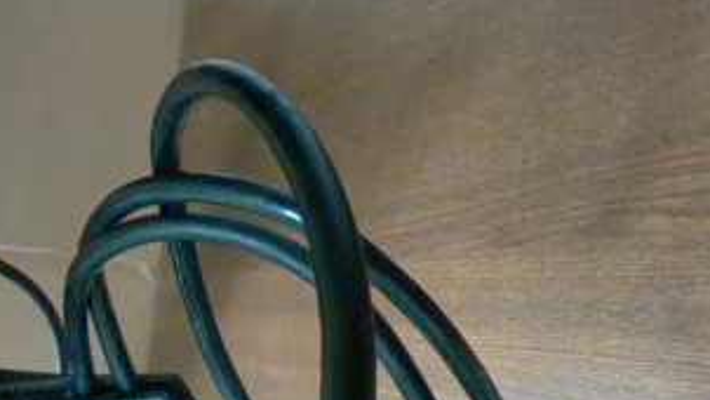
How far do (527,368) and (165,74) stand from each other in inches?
29.73

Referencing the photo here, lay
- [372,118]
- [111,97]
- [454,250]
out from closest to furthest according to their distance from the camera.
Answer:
[454,250]
[372,118]
[111,97]

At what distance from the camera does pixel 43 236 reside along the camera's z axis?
93.6cm

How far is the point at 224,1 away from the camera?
95.5 cm

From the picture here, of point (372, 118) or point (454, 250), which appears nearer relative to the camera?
point (454, 250)

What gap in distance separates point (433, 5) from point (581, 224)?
0.23 m

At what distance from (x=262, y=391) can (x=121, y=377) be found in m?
0.54

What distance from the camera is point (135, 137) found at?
3.328 ft

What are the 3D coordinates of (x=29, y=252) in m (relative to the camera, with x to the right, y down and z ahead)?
(-0.399, 0.065, 0.925)

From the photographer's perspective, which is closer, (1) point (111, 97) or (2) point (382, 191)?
(2) point (382, 191)

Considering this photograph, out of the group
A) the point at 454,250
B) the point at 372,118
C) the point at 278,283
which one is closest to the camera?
the point at 454,250

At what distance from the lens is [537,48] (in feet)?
1.58

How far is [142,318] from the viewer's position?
990 mm

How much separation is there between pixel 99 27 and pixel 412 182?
2.026 ft

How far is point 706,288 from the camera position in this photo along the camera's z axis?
1.171 feet

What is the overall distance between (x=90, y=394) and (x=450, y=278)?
1.143 ft

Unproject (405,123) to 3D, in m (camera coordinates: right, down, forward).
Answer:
(0.038, -0.057, 0.588)

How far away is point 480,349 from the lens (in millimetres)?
477

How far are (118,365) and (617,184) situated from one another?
0.30 metres

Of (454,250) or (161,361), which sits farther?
(161,361)

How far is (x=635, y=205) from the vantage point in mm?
398

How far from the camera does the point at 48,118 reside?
3.144 ft

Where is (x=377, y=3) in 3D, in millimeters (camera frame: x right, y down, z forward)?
(18, -163, 651)
